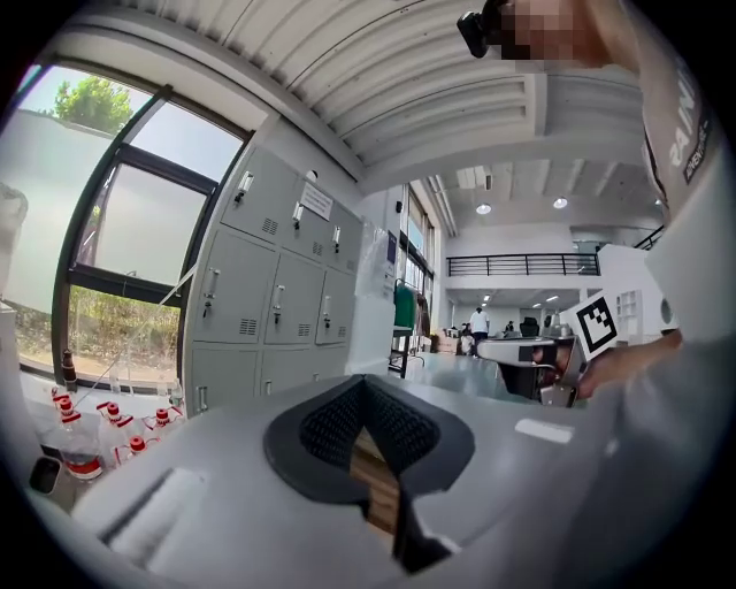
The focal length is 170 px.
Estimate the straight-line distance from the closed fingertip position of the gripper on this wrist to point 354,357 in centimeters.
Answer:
112.4

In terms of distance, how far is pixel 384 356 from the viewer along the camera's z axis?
1.468 metres

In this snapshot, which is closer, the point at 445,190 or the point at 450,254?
the point at 445,190

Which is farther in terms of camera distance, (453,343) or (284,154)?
(453,343)

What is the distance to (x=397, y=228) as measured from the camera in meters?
2.824

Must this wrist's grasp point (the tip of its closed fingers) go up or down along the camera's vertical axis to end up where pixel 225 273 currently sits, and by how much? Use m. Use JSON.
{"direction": "up", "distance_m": 0.127}

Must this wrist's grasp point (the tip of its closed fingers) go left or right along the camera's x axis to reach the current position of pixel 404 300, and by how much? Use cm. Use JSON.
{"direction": "right", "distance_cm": 60.2}

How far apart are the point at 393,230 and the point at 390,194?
623mm

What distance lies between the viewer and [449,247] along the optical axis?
21.754ft

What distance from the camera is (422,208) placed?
5.237 metres

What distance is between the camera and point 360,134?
142.7 centimetres

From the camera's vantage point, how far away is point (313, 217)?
894 millimetres

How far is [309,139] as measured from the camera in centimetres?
131.3

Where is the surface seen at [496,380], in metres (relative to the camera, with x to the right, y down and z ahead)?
(2.207, 1.482, 2.329)

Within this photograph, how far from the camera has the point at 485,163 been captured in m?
1.228

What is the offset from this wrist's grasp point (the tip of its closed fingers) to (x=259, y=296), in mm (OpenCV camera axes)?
(-457, -37, 561)

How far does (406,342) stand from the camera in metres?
2.142

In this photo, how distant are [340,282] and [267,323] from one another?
0.516 meters

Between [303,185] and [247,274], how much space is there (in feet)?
1.839

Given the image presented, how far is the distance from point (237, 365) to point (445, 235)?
755.4 cm

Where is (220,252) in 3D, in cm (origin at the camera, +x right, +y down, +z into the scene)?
(-54.5, -15.1, 53.3)

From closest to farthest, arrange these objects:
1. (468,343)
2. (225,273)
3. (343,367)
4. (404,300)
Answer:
(225,273) → (343,367) → (404,300) → (468,343)

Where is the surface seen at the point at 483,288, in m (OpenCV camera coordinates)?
(4.393, -0.159, 5.710)

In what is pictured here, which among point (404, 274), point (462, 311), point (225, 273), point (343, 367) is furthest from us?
point (462, 311)

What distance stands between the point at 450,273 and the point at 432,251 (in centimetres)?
131.6

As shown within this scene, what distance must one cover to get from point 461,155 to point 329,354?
2002 millimetres
